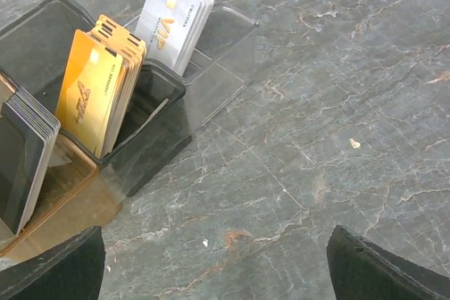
**Checking: how far is the whitish VIP card at (172, 9) from my camera right now?**
0.315 m

**Sideways move to line up with the whitish VIP card at (172, 9), please.**
0.037 m to the left

